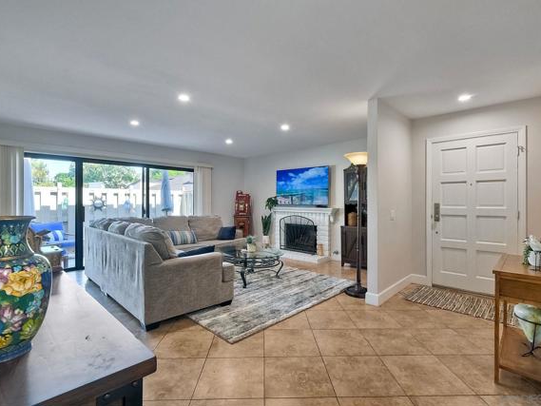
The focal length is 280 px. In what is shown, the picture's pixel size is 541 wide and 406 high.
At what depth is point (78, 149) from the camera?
4.81 meters

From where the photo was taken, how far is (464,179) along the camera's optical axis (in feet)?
11.7

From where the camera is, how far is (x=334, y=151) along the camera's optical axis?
5691mm

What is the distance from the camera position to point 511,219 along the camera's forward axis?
3255mm

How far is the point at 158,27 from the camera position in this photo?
191 cm

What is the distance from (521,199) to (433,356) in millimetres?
2310

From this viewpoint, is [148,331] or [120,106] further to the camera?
[120,106]

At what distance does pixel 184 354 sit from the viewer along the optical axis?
7.36 ft

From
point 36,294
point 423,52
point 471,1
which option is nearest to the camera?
point 36,294

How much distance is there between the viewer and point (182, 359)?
7.11 ft

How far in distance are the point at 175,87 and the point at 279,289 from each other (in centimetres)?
278

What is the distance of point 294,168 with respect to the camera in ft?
20.9

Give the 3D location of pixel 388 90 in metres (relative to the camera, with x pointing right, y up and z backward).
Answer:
(1.28, 1.21, -2.96)

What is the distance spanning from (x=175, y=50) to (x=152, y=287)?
2.10 meters

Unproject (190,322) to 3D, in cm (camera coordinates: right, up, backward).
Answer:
(-81, -122, -281)

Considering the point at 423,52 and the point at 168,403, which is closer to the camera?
the point at 168,403

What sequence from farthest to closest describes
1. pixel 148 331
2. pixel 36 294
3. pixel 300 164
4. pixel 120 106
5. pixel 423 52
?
pixel 300 164 > pixel 120 106 > pixel 148 331 > pixel 423 52 > pixel 36 294

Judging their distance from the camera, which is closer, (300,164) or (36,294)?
(36,294)

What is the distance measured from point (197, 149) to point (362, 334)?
5.17 metres

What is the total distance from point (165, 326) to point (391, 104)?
356cm

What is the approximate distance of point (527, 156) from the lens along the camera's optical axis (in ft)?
10.3

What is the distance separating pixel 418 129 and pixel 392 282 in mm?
2197

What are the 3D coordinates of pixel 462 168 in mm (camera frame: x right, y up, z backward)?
(2531, 451, -3583)
